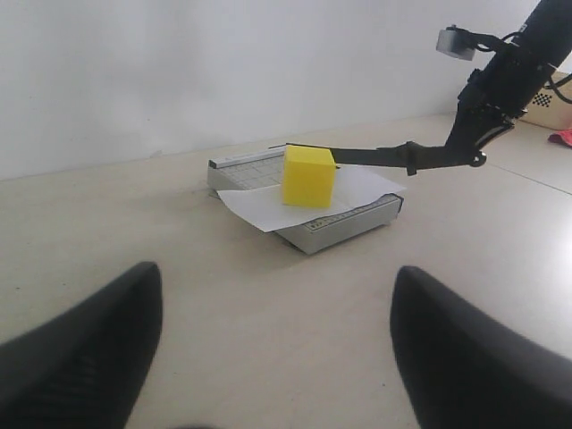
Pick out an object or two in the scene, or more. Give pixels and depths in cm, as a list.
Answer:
- cube (308, 175): 53.5 cm
- blade (366, 156): 62.1 cm

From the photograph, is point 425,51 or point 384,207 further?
point 425,51

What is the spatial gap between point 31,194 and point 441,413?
0.613 metres

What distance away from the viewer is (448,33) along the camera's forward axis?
515mm

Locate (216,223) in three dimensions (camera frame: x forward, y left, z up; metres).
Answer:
(0.563, 0.083, -0.037)

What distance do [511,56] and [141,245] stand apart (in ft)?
1.500

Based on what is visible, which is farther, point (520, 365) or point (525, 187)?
point (525, 187)

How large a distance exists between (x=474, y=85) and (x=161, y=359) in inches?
17.09

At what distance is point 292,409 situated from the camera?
331 millimetres

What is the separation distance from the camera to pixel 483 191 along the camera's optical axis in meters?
0.753

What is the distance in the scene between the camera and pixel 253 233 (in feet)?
1.803

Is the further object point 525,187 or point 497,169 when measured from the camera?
point 497,169

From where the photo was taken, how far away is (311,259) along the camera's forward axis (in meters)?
0.512

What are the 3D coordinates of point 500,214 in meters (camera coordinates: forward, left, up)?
(0.679, -0.345, -0.031)

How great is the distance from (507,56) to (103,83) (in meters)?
0.528

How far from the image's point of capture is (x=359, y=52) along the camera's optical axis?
93.0cm

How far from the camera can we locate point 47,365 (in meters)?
0.065

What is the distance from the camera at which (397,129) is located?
1045mm
